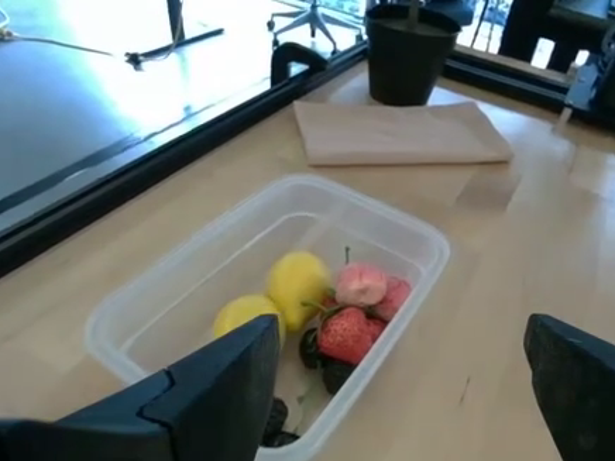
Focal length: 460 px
Only counting the approach direction, the strawberry near 347,336 is forward of the fingertip plane by 5.4 in.
The axial distance from the jaws to the container near 311,216 is 8.0 in.
From the hand's current position, the container near 311,216 is to the left.
The horizontal offset in the image from the tool tip to the strawberry near 347,336 is 0.6 in left.
